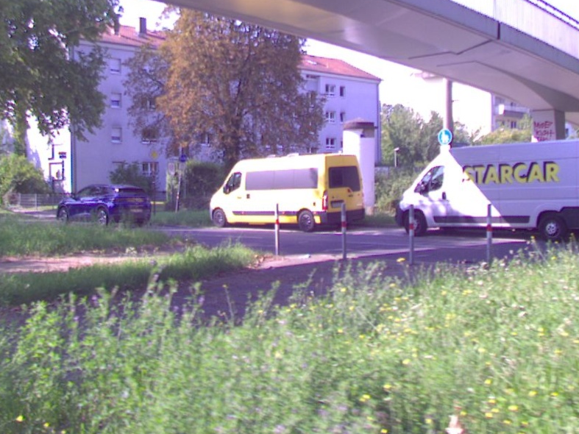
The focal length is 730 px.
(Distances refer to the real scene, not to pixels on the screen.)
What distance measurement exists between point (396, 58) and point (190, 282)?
1146 cm

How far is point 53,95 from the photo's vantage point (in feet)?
142

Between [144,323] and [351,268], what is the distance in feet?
19.4

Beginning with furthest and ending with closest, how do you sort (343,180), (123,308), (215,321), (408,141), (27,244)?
(408,141)
(343,180)
(27,244)
(123,308)
(215,321)

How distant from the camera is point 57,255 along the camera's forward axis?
14.8 meters

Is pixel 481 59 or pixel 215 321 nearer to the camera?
pixel 215 321

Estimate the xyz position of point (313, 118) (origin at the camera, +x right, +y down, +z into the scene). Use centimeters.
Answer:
(126, -520, 3970)

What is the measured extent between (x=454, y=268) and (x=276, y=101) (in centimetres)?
2628

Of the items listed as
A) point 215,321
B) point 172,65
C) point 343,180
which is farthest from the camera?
point 172,65

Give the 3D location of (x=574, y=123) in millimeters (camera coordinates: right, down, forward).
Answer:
(12247, -3938, 31391)

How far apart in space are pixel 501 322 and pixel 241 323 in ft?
13.0

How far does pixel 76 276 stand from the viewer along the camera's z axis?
1304cm

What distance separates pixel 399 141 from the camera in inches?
2994

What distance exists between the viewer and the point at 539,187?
18.2 meters

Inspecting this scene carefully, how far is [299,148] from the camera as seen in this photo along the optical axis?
38.5m

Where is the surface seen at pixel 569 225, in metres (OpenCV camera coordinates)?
(6.79, 0.20, 17.79)

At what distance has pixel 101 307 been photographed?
377 inches

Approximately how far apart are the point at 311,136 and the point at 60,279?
26.4 metres

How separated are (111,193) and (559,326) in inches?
2264

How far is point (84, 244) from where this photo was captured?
52.4 ft

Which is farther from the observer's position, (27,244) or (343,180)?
(343,180)

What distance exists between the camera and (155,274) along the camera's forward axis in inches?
477

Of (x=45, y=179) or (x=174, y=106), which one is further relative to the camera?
(x=45, y=179)
